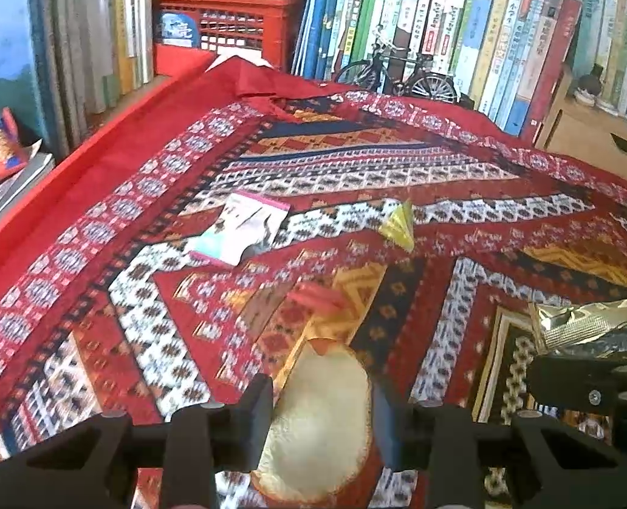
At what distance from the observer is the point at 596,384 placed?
127mm

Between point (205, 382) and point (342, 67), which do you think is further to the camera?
point (342, 67)

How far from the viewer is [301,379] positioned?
0.461 feet

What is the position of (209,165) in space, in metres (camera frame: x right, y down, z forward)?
(-0.111, -0.096, 0.473)

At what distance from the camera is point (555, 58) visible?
19.60 inches

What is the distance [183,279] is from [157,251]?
4.3cm

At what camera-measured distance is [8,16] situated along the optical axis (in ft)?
1.10

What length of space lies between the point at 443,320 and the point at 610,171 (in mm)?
398

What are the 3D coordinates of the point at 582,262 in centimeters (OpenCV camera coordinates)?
(29.3, 0.6, 43.3)

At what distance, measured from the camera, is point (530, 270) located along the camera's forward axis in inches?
16.38

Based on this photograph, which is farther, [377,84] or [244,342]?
[377,84]

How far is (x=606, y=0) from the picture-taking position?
44.8 cm

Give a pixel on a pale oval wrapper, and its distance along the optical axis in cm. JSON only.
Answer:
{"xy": [321, 434], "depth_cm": 12.8}

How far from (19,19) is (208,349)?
37.8 centimetres

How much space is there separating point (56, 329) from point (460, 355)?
330 millimetres

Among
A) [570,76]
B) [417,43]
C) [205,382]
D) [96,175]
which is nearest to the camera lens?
[205,382]

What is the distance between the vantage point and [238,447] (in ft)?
0.31

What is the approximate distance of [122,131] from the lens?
46.6 centimetres
